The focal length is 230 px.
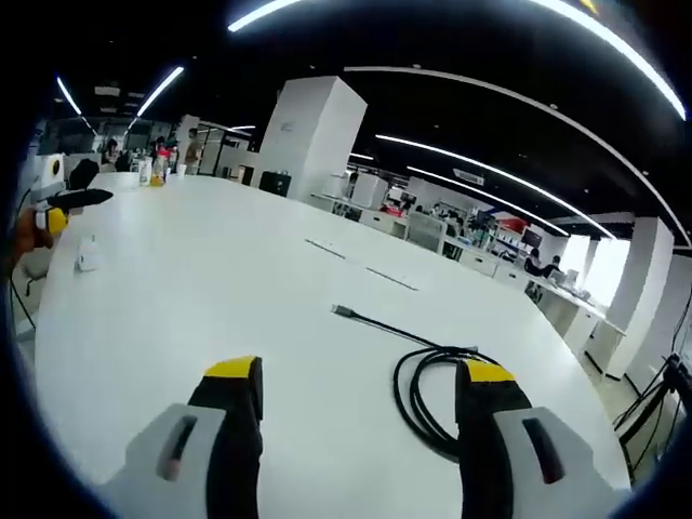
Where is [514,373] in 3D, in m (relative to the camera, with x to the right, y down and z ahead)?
(0.216, 0.153, 0.236)

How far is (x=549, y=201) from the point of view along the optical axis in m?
3.920

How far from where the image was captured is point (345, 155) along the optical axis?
3.485 meters

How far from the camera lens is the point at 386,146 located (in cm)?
490.6

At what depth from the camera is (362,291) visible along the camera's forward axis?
37.2 cm

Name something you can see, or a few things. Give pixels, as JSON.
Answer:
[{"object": "adapter", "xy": [89, 255]}, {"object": "black Type-C cable", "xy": [427, 378]}]

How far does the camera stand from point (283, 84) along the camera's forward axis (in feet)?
9.784

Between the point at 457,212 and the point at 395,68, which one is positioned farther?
the point at 457,212

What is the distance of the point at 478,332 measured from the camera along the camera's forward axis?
339 millimetres

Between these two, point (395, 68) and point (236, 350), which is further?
point (395, 68)

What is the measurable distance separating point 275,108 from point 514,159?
433.0cm

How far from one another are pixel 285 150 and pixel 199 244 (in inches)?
124.69

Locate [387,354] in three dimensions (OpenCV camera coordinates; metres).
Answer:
(0.031, 0.097, 0.229)

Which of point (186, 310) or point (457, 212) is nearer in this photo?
point (186, 310)

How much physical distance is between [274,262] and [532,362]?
1.557ft

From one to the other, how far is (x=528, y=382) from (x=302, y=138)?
3388mm

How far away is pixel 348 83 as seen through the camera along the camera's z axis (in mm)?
2748

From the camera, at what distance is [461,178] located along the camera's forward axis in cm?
479.1
